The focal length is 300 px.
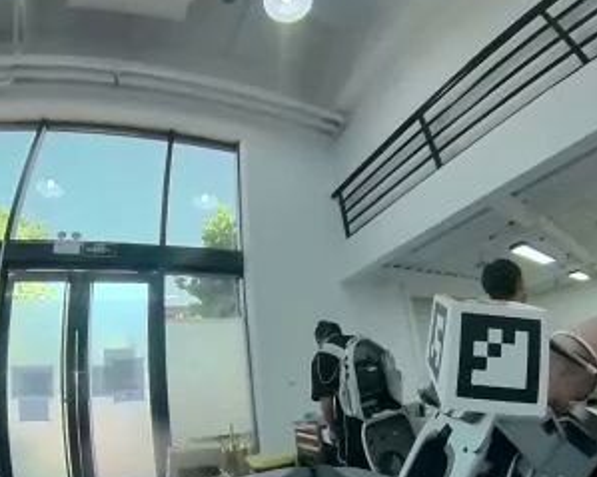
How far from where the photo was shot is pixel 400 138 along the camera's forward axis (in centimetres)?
371.6

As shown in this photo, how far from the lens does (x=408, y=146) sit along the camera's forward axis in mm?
3575

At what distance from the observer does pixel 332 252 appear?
4279 mm

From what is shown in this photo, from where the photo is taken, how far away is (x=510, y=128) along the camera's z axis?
7.828 ft

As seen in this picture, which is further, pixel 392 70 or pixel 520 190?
pixel 392 70

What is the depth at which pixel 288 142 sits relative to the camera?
190.22 inches

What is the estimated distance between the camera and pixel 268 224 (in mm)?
4076

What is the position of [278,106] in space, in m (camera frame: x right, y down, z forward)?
(-0.301, -1.983, 4.577)

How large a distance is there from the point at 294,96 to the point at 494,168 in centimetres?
335.4

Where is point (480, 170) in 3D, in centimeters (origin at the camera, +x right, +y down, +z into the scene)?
(165.9, -70.5, 261.5)

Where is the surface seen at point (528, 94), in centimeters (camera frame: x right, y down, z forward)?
(202.3, -144.1, 235.8)

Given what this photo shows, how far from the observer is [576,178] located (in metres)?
2.530

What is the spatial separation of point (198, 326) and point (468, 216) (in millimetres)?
3216

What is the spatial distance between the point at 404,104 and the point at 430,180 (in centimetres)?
126.7

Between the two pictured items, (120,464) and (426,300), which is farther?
(426,300)

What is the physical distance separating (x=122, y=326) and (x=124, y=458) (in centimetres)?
144.9

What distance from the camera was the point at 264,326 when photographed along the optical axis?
11.311 ft

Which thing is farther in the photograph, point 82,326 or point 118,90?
point 118,90

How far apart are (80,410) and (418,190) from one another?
14.187 feet

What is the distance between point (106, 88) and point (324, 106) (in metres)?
3.211

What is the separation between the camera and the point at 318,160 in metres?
4.913
